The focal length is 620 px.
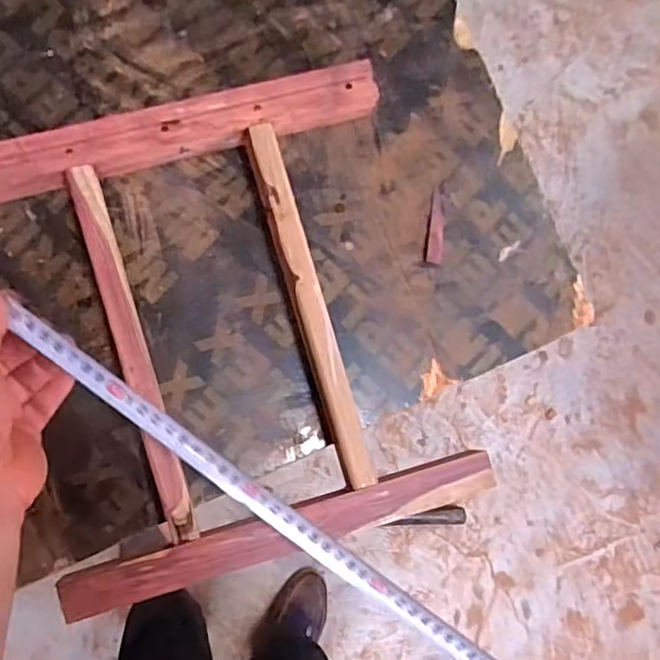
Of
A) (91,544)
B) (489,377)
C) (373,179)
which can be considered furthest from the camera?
(489,377)

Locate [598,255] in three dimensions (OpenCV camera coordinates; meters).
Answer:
(0.540, -0.143, 1.352)

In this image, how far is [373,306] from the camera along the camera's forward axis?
500 millimetres

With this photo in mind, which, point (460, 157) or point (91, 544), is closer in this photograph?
point (91, 544)

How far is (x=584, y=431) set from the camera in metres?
1.305

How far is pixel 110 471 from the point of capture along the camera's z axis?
1.436ft

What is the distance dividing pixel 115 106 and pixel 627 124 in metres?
1.215

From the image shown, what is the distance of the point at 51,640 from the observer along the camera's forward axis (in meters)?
1.030

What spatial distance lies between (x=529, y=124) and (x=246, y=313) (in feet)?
3.420

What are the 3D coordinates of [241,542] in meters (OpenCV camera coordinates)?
(-0.065, 0.155, 0.430)

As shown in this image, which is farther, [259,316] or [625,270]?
[625,270]

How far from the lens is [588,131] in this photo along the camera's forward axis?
4.517 ft

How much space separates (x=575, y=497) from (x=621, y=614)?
26.0cm

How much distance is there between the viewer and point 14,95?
46.5cm

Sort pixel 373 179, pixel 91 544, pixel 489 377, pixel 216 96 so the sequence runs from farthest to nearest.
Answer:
1. pixel 489 377
2. pixel 373 179
3. pixel 216 96
4. pixel 91 544

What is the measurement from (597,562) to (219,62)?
1203mm

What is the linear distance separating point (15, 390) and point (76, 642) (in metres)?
0.924

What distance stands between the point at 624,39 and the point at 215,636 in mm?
1452

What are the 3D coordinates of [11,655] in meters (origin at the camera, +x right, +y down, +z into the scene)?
(-0.570, 0.583, 0.990)

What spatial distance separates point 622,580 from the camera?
1.283 metres

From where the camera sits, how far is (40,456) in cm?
32.8

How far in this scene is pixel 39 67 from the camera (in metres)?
0.473

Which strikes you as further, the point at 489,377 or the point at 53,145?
the point at 489,377
